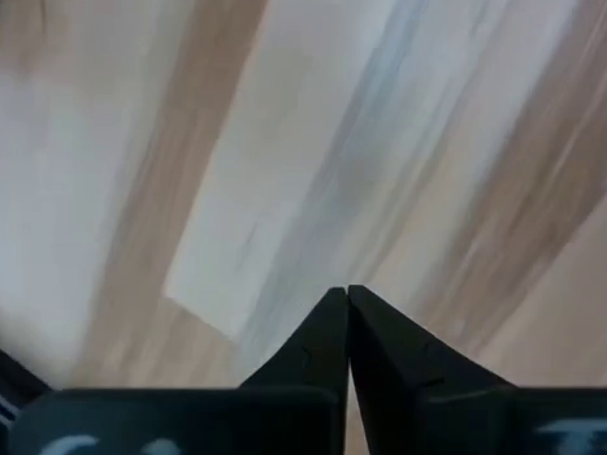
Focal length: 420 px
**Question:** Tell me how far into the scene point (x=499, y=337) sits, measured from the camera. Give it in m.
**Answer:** 0.153

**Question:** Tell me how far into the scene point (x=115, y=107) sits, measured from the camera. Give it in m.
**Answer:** 0.189

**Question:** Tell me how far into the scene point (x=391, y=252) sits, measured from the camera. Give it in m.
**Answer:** 0.160

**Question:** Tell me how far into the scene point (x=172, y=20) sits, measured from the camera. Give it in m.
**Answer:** 0.169

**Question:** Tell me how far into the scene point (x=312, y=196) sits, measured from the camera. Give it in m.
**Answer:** 0.166

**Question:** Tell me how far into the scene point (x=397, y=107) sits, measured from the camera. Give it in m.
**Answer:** 0.147

